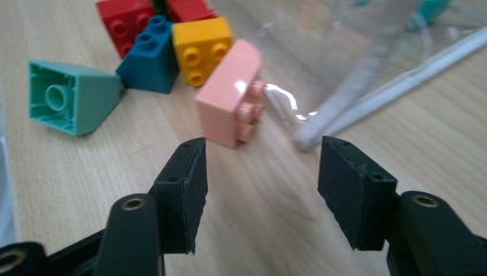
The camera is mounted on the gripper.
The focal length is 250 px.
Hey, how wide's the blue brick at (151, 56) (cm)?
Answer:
2.9
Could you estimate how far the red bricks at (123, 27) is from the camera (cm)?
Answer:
15.3
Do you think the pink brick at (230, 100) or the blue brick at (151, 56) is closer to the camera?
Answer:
pink brick
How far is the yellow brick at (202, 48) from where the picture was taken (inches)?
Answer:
5.5
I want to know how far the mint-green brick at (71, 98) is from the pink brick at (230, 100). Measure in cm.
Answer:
8.7
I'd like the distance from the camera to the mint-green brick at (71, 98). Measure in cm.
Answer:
13.1
